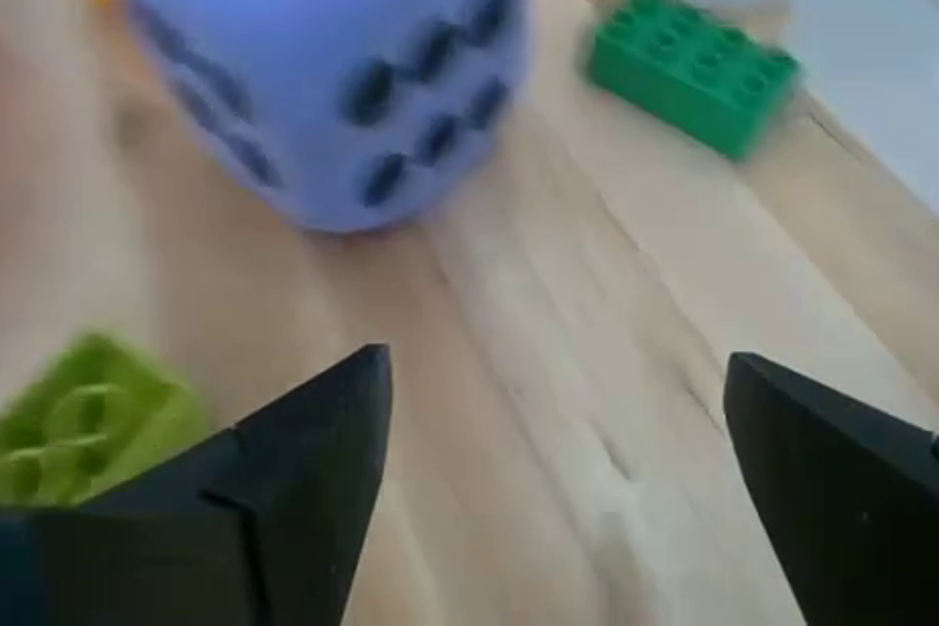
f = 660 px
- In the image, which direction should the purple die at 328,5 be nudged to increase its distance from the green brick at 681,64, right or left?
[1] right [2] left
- [2]
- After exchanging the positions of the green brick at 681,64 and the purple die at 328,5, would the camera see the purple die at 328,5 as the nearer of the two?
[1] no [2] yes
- [1]
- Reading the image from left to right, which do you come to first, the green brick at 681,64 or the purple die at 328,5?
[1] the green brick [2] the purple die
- [2]
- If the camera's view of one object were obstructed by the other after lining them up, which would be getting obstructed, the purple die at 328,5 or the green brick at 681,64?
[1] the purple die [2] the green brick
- [2]
